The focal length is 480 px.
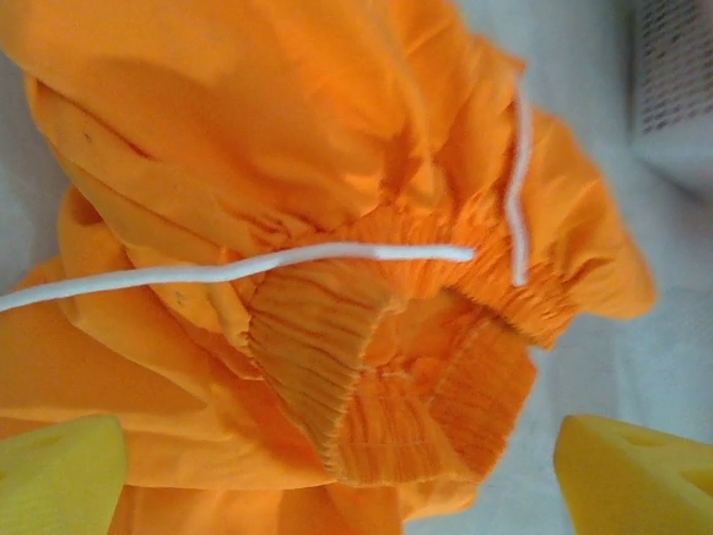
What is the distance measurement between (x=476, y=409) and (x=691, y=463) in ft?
0.616

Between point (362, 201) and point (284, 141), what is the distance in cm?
3.8

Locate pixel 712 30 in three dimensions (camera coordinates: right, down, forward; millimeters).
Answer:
(280, -187, 385)

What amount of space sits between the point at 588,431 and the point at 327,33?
0.133 metres

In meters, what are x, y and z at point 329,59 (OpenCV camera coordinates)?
(-0.009, -0.068, 0.155)

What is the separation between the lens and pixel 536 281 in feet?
0.904

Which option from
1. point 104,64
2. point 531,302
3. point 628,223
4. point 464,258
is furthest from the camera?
point 628,223

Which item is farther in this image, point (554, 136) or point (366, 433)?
point (554, 136)

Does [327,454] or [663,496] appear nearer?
[663,496]

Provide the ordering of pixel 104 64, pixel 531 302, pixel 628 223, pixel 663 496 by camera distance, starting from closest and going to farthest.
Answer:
pixel 663 496 < pixel 104 64 < pixel 531 302 < pixel 628 223

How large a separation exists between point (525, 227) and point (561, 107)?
0.228 m

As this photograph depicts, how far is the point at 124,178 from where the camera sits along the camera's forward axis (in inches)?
5.35

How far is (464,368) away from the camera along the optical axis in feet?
0.898

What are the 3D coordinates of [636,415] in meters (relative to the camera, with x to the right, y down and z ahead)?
(0.277, 0.147, 0.487)

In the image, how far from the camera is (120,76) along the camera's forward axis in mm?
135

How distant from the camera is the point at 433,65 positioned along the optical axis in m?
0.191

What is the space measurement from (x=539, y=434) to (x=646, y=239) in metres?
0.274

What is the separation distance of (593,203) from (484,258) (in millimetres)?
59

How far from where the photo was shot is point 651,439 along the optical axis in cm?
8.1

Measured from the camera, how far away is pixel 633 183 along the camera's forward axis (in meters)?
0.509

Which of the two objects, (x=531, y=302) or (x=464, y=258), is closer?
(x=464, y=258)

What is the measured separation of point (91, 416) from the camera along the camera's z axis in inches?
3.36

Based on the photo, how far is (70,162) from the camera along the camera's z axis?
0.133m
